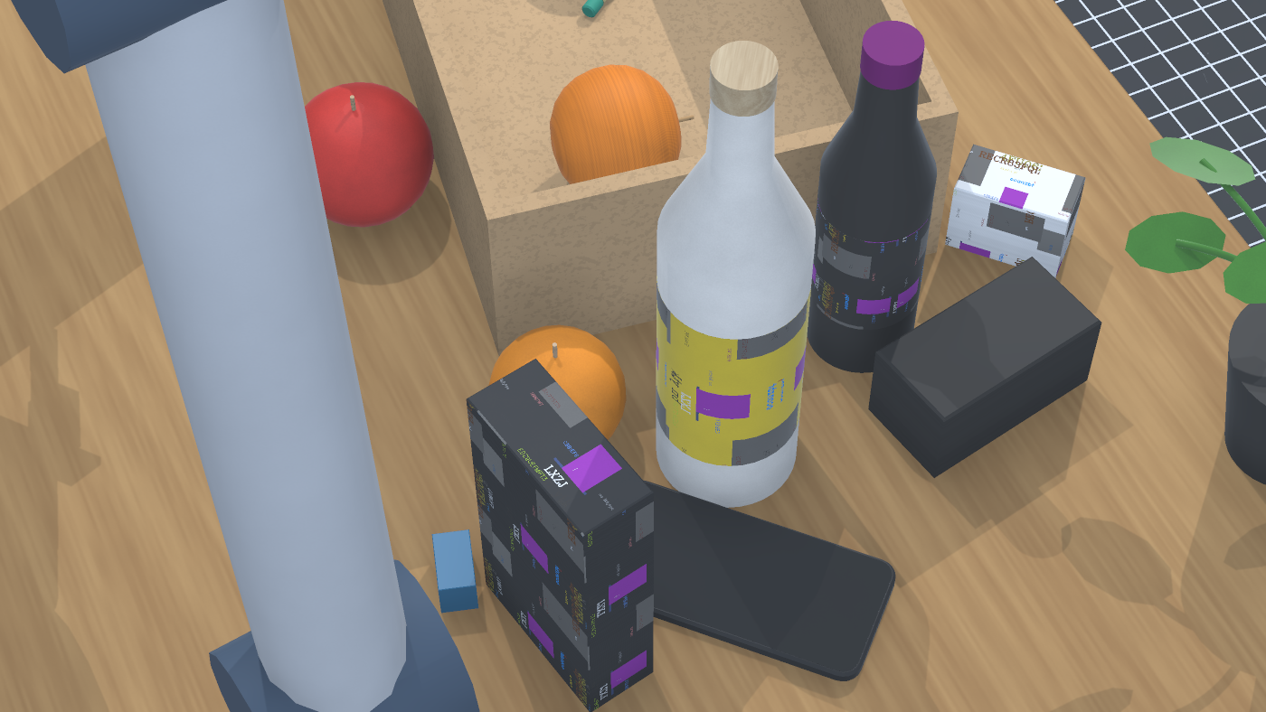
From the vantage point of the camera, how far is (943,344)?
1.261m

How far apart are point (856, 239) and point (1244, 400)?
216mm

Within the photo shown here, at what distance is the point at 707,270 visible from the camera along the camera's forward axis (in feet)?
3.657

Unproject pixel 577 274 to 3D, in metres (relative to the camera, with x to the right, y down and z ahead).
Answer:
(-0.030, -0.044, 1.288)

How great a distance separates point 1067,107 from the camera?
1.435 metres

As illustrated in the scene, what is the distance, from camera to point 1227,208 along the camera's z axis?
7.202 feet

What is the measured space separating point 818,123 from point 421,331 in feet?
0.905

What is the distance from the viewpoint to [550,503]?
107.6cm

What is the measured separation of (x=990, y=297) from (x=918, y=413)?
0.259 ft

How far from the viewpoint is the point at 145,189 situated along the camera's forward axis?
0.794 metres

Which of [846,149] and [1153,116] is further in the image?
[1153,116]

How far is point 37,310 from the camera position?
134.8 centimetres

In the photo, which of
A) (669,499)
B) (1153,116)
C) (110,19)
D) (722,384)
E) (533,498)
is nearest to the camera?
(110,19)

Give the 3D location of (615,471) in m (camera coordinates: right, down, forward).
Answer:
(-0.008, 0.052, 1.079)

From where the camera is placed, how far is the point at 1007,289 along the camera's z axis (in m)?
1.283

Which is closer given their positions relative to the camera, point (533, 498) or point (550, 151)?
point (533, 498)

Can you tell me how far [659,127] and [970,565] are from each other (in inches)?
11.87
